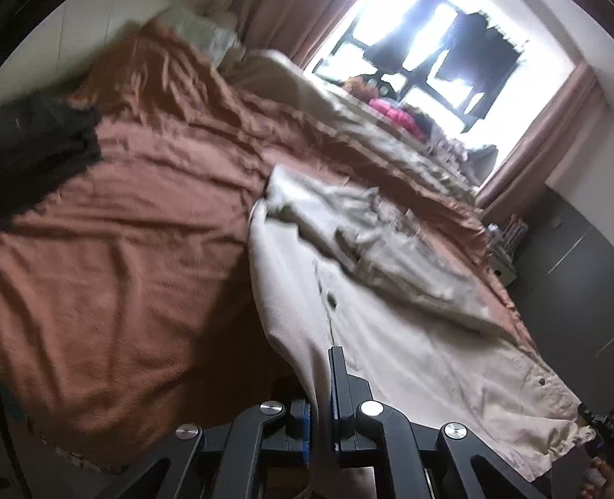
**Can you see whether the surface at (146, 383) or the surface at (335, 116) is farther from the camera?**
The surface at (335, 116)

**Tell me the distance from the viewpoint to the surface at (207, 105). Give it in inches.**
27 in

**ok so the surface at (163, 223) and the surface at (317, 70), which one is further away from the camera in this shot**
The surface at (317, 70)

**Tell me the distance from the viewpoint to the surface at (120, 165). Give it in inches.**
14 in

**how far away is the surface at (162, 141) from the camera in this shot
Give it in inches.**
19 in

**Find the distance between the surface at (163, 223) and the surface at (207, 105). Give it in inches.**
23 in

